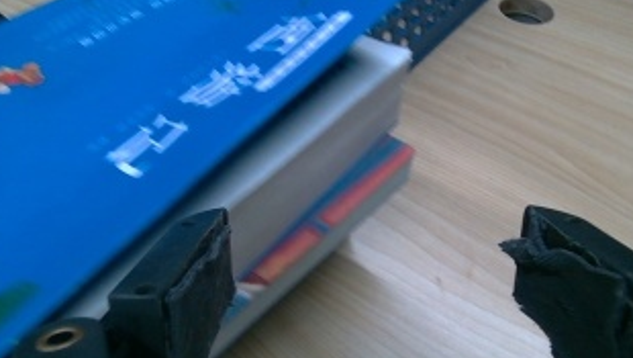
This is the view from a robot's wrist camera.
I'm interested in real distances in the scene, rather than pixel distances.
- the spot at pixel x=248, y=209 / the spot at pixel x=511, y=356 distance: 15 centimeters
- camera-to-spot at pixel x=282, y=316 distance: 22 centimeters
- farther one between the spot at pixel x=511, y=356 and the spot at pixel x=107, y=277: the spot at pixel x=511, y=356
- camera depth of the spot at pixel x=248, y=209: 14 centimeters
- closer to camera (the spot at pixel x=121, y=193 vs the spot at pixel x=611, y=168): the spot at pixel x=121, y=193
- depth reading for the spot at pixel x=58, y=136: 16 centimeters
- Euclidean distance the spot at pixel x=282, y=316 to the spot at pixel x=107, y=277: 12 centimeters
